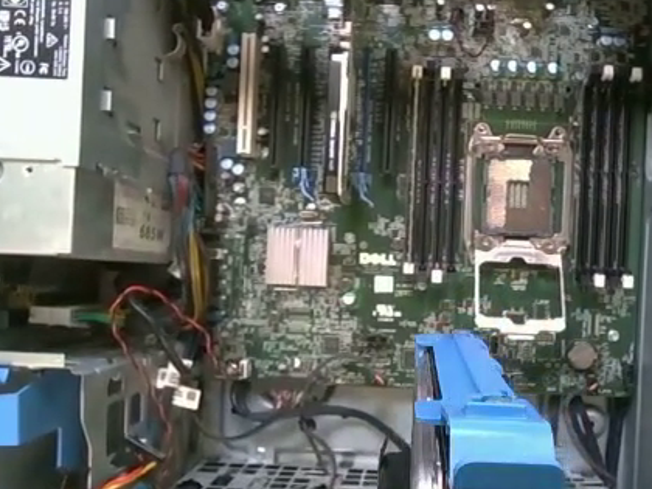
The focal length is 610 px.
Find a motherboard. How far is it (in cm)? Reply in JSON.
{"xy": [430, 208], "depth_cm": 44.1}
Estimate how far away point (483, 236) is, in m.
0.44
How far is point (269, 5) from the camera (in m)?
0.44
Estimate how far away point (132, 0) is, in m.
0.34
